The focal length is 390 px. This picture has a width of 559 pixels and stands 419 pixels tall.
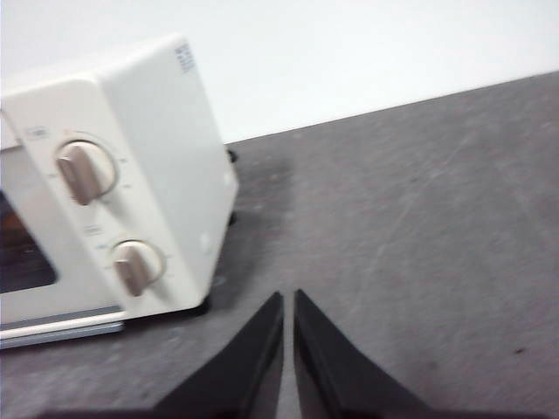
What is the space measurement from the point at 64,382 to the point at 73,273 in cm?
8.8

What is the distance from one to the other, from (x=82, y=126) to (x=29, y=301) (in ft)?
0.544

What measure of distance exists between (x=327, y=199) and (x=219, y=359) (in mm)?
383

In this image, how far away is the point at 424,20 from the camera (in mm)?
604

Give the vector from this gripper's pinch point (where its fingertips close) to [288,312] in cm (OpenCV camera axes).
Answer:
(0.1, 5.4, 19.0)

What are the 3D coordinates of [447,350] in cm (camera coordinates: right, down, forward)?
(10.2, 9.0, 25.0)

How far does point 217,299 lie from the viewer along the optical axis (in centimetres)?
34.8

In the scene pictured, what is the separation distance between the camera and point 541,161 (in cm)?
41.8

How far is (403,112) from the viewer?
0.651m

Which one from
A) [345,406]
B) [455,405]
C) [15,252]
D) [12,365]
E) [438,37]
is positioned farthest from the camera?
[438,37]

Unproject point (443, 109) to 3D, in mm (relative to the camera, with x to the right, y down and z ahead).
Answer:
(244, -154, 615)

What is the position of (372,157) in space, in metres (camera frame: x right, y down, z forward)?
(0.115, -0.068, 0.525)

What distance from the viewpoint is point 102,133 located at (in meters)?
0.232

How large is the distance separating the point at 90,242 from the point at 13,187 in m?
0.058

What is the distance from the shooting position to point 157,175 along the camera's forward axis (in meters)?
0.261

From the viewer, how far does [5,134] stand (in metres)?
0.234

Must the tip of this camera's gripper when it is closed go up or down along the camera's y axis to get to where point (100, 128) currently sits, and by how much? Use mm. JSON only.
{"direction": "up", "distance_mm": 76}

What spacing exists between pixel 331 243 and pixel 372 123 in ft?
1.068

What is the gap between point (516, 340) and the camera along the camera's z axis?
0.803 feet

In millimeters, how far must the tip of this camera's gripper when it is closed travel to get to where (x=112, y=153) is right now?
169

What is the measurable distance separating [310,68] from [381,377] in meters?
0.628

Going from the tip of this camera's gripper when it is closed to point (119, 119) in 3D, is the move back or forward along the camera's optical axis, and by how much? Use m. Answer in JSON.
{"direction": "forward", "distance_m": 0.107}

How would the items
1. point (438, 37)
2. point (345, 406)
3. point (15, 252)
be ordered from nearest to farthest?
point (345, 406), point (15, 252), point (438, 37)

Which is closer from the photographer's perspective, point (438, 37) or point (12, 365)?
point (12, 365)

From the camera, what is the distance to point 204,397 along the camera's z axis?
0.225ft

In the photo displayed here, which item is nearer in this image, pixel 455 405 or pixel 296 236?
pixel 455 405

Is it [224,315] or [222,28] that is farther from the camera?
[222,28]
